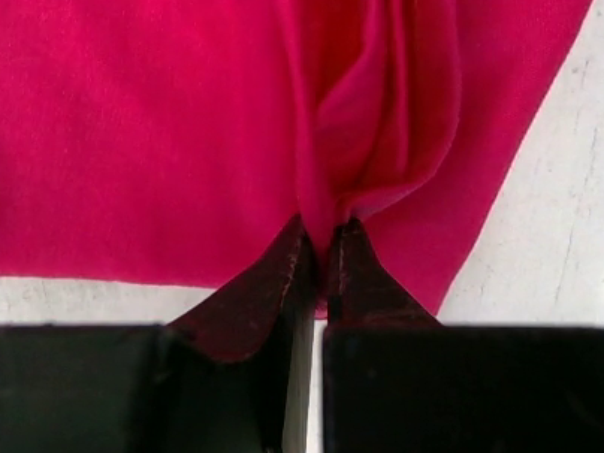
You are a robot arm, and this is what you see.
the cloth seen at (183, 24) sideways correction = 3.5 cm left.
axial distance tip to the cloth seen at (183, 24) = 3.5 cm.
